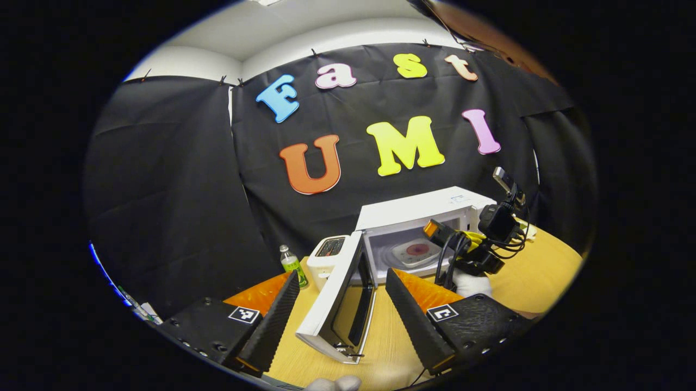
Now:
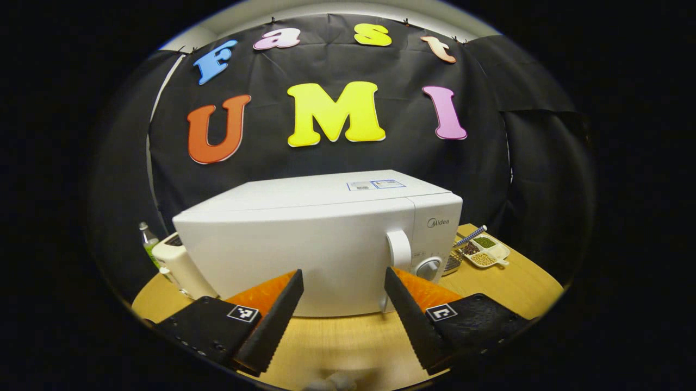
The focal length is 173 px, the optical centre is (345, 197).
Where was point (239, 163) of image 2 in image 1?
[339, 191]
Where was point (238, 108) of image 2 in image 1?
[330, 147]
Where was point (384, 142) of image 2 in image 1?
[444, 164]
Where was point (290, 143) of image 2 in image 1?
[380, 173]
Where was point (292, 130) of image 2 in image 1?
[379, 163]
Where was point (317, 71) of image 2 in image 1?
[384, 110]
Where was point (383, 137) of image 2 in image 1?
[443, 160]
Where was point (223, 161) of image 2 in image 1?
[326, 191]
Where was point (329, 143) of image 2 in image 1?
[407, 170]
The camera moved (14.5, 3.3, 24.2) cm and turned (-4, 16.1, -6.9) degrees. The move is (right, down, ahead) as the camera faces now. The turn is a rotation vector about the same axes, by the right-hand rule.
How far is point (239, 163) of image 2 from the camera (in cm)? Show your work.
Same point in image 1: (339, 191)
Lens distortion: too large to triangulate
Depth ≈ 51.8 cm
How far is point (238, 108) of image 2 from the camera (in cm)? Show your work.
Same point in image 1: (330, 147)
Lens distortion: too large to triangulate
Depth ≈ 47.2 cm
